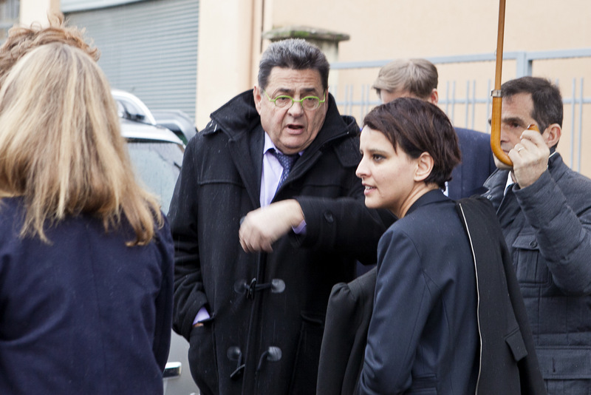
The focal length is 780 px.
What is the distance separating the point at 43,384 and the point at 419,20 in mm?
7964

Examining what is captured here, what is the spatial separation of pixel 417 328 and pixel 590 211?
104cm

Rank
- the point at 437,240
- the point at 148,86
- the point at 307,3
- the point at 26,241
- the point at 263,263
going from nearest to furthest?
1. the point at 26,241
2. the point at 437,240
3. the point at 263,263
4. the point at 307,3
5. the point at 148,86

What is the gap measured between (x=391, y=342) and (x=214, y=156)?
1316mm

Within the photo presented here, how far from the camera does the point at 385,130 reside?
7.97 ft

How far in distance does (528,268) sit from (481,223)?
657 mm

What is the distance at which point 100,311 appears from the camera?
1835mm

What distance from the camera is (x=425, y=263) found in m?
2.16

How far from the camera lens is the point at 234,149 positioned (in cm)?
312

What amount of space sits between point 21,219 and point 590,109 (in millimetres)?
6318

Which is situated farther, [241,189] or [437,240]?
[241,189]

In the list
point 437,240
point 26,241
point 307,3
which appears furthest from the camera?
point 307,3

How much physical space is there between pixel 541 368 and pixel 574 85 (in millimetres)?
4545

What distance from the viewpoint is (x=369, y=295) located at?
2.30 meters

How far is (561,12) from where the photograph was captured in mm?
8141

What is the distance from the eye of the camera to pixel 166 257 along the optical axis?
2049 mm

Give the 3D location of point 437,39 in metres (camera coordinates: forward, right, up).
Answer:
(8.97, 1.63, 1.81)

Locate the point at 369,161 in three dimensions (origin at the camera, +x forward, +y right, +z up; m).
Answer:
(2.47, 0.23, 0.11)

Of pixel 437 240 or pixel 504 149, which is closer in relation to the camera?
pixel 437 240

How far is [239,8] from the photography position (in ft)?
31.7

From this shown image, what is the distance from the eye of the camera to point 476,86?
7.93m

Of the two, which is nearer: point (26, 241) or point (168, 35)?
point (26, 241)

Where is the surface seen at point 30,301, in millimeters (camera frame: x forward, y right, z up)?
(1751, -593, -232)
